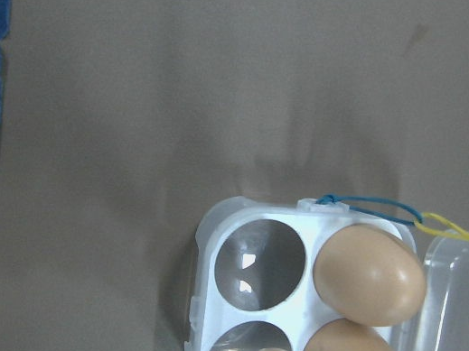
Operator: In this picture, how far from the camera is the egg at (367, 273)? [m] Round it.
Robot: 0.17 meters.
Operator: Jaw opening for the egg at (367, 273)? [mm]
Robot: 46 millimeters.
